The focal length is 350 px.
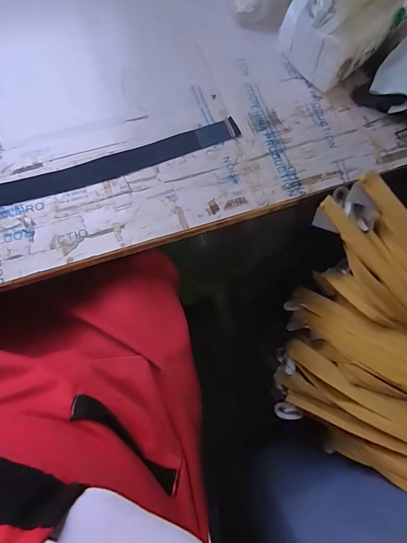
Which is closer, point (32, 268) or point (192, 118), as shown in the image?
point (32, 268)

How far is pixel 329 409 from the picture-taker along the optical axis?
1.846 feet

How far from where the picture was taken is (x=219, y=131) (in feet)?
1.809

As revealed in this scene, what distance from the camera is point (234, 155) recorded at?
53.9cm

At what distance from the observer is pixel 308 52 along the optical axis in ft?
1.770

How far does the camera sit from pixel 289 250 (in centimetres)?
78.5

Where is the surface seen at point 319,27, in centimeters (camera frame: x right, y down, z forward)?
(18.1, -37.9, 51.1)

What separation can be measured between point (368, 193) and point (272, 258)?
0.366 meters

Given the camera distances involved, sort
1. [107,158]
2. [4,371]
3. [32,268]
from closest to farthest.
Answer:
[4,371] < [32,268] < [107,158]

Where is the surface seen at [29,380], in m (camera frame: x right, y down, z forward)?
(-0.201, 0.124, 0.414)

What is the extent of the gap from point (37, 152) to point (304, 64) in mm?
456

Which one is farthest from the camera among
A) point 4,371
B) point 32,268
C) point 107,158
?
point 107,158

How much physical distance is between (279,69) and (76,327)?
0.549 meters

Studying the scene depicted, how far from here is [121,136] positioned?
0.545 metres

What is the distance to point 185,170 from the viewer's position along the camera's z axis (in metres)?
0.531

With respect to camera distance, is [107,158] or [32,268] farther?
[107,158]

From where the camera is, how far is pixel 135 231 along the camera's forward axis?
1.638ft

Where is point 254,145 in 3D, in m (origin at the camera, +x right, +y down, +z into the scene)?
(0.082, -0.204, 0.546)

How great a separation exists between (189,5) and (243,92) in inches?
11.33

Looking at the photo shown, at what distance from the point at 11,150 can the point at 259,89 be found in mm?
417

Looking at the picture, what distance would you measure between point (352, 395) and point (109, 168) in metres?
0.504

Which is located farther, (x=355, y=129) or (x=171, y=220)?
(x=355, y=129)

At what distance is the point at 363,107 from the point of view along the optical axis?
570mm
